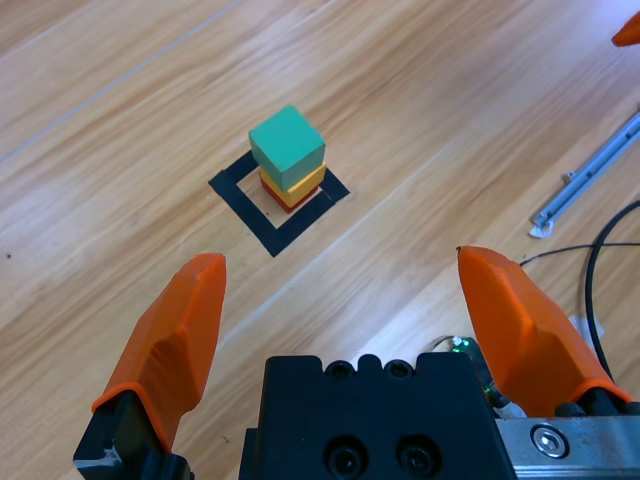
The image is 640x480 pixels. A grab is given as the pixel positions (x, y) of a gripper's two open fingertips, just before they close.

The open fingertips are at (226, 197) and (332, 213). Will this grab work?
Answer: No

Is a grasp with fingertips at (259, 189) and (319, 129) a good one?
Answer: Yes

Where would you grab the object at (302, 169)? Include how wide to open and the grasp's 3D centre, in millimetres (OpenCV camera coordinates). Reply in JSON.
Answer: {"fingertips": [[245, 126], [334, 185]], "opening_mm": 87, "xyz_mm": [-24, -69, 312]}

